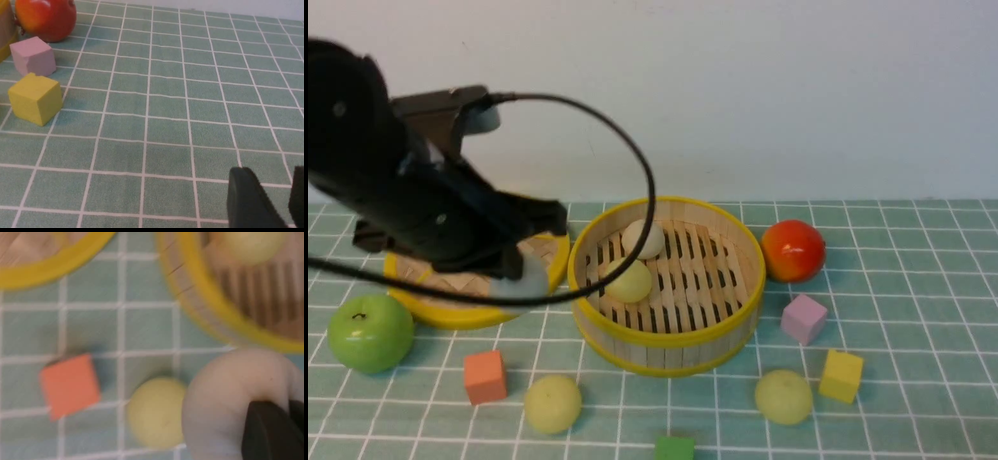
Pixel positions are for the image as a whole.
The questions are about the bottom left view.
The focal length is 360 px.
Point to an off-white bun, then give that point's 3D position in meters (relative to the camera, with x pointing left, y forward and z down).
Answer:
(229, 398), at (-0.023, 0.112, 0.016)

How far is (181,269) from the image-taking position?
26.5 cm

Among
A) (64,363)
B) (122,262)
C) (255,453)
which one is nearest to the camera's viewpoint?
(255,453)

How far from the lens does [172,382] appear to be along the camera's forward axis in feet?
0.92

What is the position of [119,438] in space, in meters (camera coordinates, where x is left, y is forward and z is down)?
(0.026, 0.295, 0.075)

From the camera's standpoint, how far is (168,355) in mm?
305

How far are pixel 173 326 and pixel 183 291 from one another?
3.5cm

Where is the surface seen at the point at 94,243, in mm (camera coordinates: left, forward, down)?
(44, 268, -78)

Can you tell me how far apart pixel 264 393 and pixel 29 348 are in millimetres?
210

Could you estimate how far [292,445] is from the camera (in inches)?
3.45

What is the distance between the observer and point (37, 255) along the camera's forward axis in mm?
257

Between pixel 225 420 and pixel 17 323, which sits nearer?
pixel 225 420

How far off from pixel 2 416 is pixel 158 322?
0.14 meters

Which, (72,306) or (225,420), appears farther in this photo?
(72,306)

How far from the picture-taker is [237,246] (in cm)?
26.6

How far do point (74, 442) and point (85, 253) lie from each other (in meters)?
0.15

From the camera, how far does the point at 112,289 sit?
0.958 ft

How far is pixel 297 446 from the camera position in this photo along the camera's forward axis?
3.43 inches
